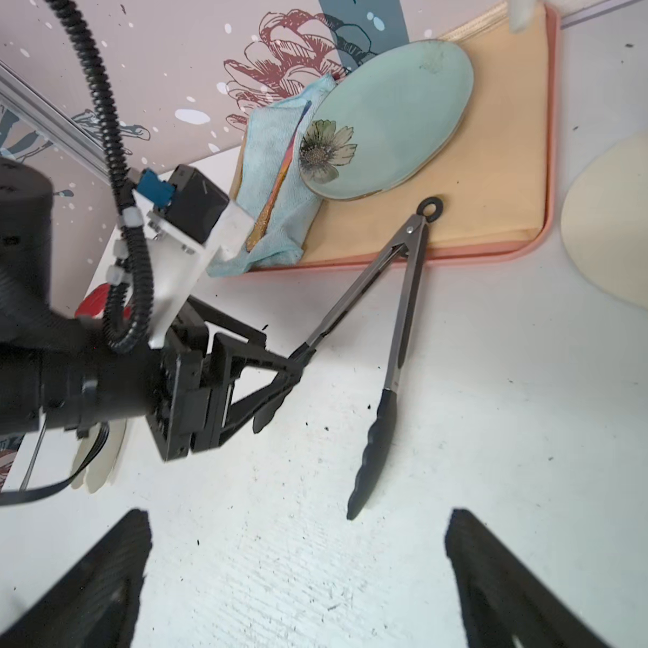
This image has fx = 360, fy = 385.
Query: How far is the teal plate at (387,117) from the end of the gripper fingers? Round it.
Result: 17 inches
